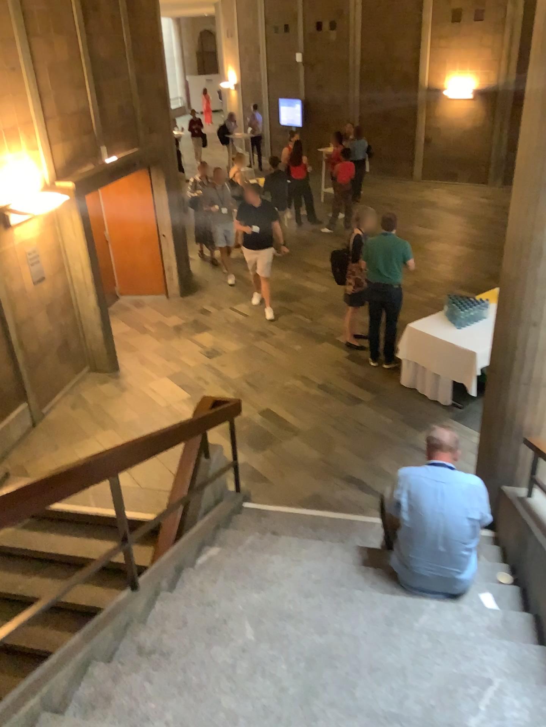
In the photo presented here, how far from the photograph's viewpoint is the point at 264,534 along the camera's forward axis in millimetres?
4188

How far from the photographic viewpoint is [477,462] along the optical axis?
4406 millimetres

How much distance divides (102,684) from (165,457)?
1.07 m

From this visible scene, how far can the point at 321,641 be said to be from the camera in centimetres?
279

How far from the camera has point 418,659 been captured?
104 inches

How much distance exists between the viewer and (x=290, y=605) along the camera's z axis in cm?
317

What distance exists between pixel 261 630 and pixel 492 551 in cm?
165

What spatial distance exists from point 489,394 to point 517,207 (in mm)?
1279

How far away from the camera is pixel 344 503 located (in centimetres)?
472

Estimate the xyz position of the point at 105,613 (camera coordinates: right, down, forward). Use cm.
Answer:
(-76, 117, 274)

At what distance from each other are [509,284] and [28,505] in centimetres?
310

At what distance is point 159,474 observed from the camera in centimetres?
308

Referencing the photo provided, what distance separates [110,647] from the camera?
8.47 feet

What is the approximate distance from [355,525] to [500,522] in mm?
998

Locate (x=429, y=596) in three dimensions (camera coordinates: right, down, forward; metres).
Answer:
(0.85, 1.29, 3.24)

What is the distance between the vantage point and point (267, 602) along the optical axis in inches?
126

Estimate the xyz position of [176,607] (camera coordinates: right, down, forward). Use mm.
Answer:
(-487, 1289, 3078)
